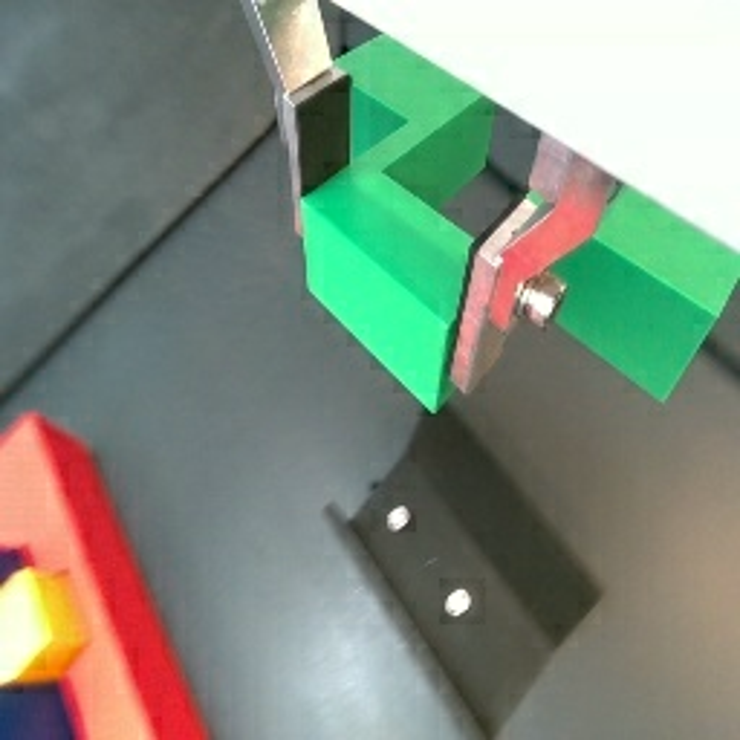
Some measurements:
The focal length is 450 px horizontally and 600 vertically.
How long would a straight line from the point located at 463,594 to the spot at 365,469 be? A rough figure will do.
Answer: Approx. 9 centimeters
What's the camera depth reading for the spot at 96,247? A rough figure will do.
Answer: Approx. 39 centimeters
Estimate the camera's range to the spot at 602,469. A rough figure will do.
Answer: Approx. 28 centimeters
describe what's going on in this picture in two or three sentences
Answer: a gripper with metal fingers is holding a green angular block above a dark surface. below it is a black bracket-like piece with two bright round spots, and part of a red object with a yellow piece shows at the lower left. a plain white area covers the top right corner.
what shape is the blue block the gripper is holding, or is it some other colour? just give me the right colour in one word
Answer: green
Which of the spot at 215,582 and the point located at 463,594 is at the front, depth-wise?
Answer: The point located at 463,594
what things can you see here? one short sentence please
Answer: a green block held in a metal gripper, a black bracket with two holes, and a red object with a yellow piece in it, all over a dark surface.
